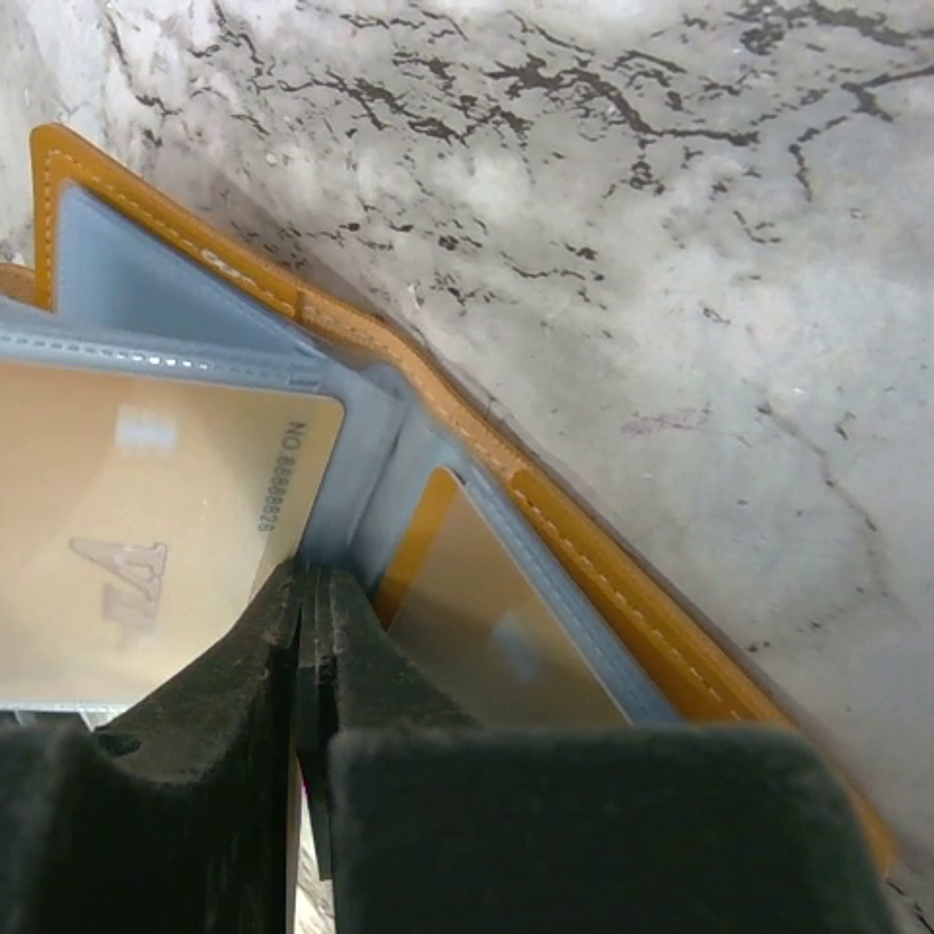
Q1. Tell me the sideways offset of the gold credit card seen at [137, 477] relative to the end effector. Report lengths in centimeters.
A1. Roughly 2.6 centimetres to the left for the gold credit card seen at [137, 477].

